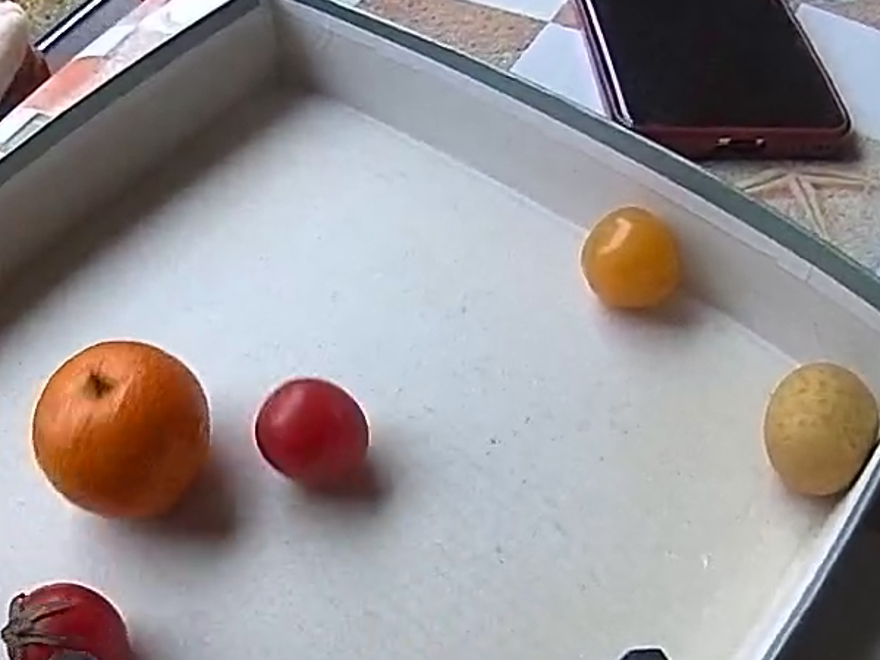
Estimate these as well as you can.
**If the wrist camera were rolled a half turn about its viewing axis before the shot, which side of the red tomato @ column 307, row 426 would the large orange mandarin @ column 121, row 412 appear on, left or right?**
Right.

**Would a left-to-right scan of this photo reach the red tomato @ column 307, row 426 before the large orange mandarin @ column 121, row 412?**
No.

